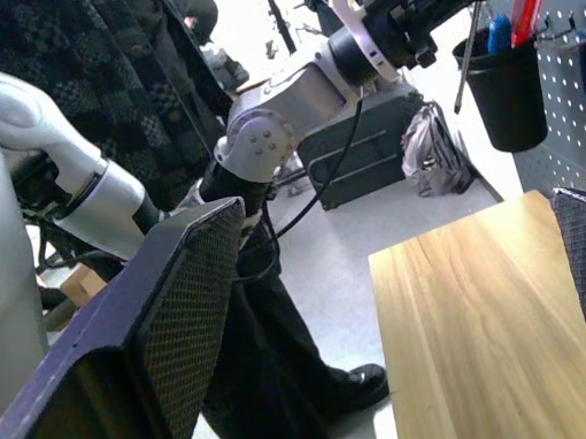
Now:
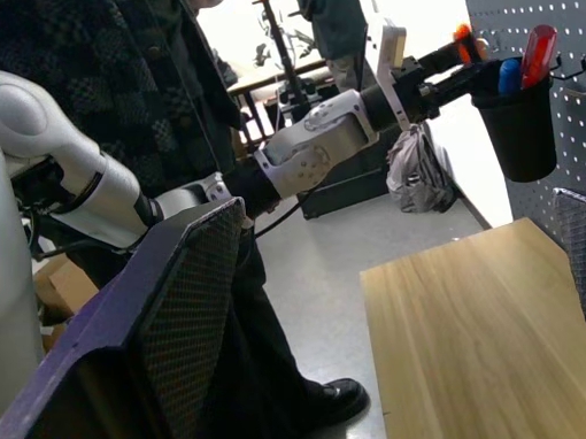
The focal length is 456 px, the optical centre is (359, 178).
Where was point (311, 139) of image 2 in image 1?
moved
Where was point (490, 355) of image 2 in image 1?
[496, 329]
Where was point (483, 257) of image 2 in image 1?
[490, 233]
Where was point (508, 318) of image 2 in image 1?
[515, 292]
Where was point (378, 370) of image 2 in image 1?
[386, 351]
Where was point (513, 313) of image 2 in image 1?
[520, 286]
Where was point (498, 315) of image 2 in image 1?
[505, 289]
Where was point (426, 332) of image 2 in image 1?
[433, 311]
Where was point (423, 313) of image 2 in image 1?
[430, 291]
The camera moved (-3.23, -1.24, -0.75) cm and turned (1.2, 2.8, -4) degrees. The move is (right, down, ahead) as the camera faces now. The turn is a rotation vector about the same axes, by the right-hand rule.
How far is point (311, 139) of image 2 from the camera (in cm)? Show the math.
Same point in image 1: it moved, so can't triangulate
Depth by eye ~ 42.7 cm
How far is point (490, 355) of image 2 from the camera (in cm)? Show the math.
Same point in image 1: (496, 329)
Lens distortion: small
Corrected for the turn = (496, 329) rotated by (-1.2, -2.8, 4) degrees = (462, 346)
Shift in x = 462 - 490 = -28 px
Pixels from centre = 462 - 359 = 103 px
Depth = (focal length * move right - pixels from centre * move ahead) / shift = (456 * (-3.23) - 103 * (-0.75)) / (-28) = (-1472.88 - (-77.25)) / (-28) = -1395.63 / (-28) = 49.8 cm
